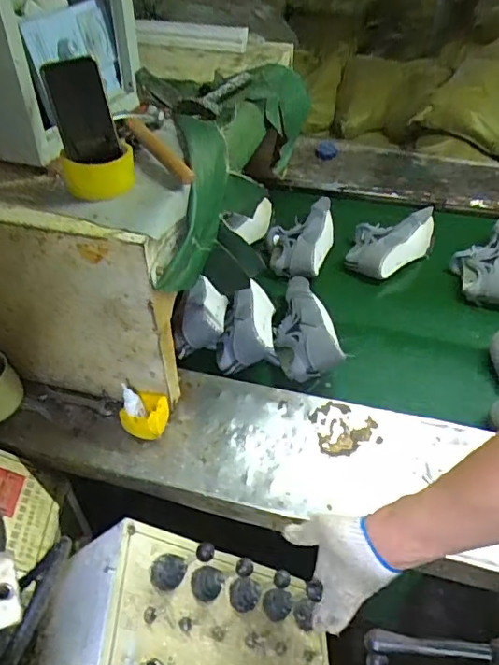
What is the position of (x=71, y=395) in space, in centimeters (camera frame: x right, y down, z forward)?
(-31.0, 11.0, 90.9)

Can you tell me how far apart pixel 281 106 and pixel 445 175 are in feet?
1.816

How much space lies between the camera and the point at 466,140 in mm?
1911

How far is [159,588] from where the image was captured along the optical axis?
609 mm

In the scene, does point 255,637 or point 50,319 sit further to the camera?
point 50,319

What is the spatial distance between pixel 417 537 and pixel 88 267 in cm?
51.8

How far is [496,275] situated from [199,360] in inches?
26.04

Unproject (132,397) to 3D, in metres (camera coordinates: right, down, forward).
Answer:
(-0.183, 0.101, 0.812)

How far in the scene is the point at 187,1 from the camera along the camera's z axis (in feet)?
7.978

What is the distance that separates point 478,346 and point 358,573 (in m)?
0.630

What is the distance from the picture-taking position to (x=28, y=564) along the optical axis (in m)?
0.756

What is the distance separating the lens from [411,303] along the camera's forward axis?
1.176 meters

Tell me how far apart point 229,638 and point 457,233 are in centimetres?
104.2

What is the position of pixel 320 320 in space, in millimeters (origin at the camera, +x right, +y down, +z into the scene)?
(134, -22, 981)

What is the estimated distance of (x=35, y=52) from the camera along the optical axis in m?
0.767

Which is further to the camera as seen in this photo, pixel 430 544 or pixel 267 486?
pixel 267 486

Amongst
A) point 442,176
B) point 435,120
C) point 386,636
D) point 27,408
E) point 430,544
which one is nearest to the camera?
point 386,636

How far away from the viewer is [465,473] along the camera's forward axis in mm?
501

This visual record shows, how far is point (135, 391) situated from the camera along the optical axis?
85.2 cm

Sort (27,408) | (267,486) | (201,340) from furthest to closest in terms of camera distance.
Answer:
(201,340)
(27,408)
(267,486)

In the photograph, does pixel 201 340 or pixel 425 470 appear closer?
pixel 425 470

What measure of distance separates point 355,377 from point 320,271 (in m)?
0.292

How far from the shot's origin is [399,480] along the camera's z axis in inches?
31.55
